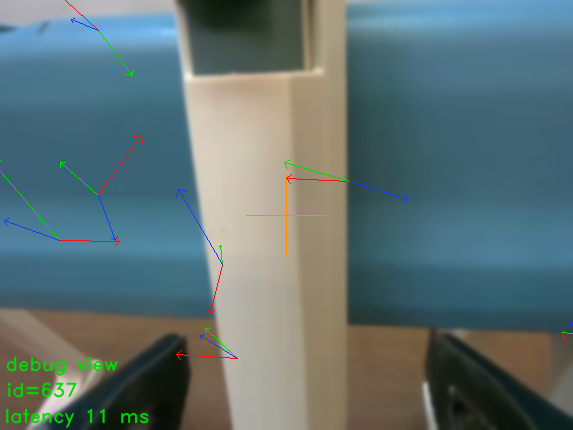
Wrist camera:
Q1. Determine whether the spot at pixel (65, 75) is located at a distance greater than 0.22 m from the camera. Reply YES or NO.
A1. NO

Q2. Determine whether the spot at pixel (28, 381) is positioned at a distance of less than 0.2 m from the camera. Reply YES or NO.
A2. NO

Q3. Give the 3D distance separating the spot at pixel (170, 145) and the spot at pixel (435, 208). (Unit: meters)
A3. 0.06 m

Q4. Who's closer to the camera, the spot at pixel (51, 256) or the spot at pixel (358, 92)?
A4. the spot at pixel (358, 92)

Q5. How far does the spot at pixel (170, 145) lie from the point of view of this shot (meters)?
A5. 0.09 m

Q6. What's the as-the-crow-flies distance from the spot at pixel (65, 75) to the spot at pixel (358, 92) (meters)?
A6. 0.07 m

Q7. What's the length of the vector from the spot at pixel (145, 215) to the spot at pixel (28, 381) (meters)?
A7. 0.35 m

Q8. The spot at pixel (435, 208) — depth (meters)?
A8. 0.09 m

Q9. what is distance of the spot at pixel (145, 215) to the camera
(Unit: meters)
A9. 0.10 m

